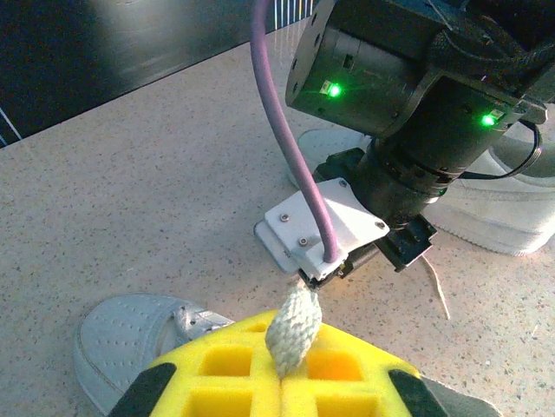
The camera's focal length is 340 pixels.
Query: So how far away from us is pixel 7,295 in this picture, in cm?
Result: I'd estimate 30.8 cm.
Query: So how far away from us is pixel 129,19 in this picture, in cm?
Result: I'd estimate 48.1 cm.
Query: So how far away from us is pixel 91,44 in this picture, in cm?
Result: I'd estimate 46.2 cm.
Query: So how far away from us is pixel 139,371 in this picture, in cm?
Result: I'd estimate 21.4 cm.
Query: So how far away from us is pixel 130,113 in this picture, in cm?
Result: I'd estimate 49.5 cm.
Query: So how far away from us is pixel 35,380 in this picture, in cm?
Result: I'd estimate 26.2 cm.
